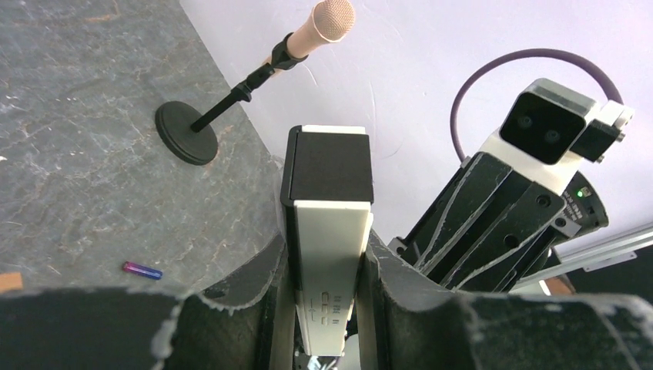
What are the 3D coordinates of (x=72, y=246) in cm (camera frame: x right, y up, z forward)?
(-25.7, -6.1, 32.6)

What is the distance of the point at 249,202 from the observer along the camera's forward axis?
0.626m

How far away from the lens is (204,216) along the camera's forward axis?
0.505 metres

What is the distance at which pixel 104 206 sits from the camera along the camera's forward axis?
0.373m

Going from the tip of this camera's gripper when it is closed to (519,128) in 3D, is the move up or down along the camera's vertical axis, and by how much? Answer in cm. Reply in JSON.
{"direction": "up", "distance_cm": 5.7}

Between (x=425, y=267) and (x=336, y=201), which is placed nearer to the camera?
(x=336, y=201)

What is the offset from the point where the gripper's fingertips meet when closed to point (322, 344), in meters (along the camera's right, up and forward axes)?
(-0.002, -0.059, 0.015)

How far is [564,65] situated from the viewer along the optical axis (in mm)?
664

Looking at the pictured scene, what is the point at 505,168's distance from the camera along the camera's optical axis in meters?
0.209

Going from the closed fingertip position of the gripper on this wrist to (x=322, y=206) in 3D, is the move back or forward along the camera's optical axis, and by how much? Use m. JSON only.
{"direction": "back", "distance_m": 0.068}

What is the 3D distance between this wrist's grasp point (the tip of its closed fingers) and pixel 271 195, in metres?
0.571

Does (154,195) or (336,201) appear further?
(154,195)

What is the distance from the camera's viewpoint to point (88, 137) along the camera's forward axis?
39.4 cm

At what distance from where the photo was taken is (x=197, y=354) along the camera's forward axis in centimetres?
3.7

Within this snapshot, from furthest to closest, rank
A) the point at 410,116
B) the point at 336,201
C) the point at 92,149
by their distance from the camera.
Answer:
the point at 410,116 > the point at 92,149 > the point at 336,201

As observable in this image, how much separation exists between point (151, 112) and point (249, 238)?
25.3 centimetres

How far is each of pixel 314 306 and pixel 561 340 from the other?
10.5cm

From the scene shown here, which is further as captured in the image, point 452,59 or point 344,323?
point 452,59

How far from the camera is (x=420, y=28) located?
0.706m

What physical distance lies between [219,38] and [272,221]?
0.474 metres

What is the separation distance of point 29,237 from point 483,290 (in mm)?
380

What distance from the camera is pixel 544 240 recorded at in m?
0.211

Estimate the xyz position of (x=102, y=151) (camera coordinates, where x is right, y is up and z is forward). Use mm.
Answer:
(-281, 41, 403)

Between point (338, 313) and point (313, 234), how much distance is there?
5.8cm

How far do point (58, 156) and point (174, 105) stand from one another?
0.696ft

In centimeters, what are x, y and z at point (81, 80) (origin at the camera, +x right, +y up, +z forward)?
(-32.2, 13.4, 42.1)

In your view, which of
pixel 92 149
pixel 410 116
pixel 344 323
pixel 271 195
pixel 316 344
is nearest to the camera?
pixel 344 323
